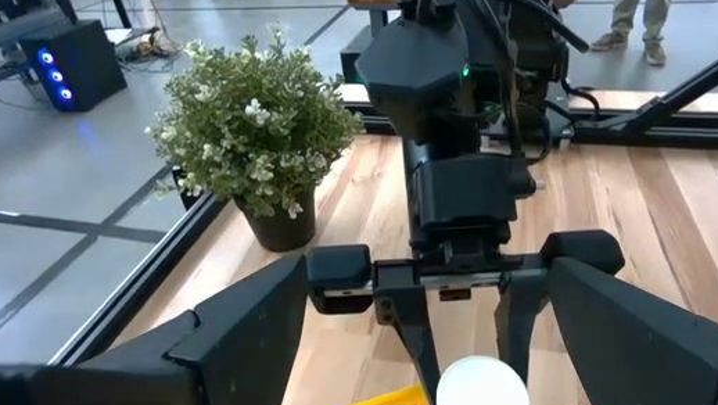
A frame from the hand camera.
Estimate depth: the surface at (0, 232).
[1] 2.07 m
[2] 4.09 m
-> [1] 2.07 m
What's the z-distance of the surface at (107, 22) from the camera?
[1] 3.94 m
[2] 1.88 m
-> [1] 3.94 m
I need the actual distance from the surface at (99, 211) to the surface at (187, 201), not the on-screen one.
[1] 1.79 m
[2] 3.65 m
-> [1] 1.79 m
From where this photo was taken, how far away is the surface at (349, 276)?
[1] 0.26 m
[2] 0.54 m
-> [1] 0.26 m
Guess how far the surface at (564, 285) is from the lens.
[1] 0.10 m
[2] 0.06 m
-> [1] 0.10 m
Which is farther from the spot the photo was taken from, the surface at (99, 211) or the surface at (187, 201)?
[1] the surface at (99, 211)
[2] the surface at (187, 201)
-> [1] the surface at (99, 211)
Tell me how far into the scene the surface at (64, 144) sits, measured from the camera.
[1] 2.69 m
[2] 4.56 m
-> [1] 2.69 m
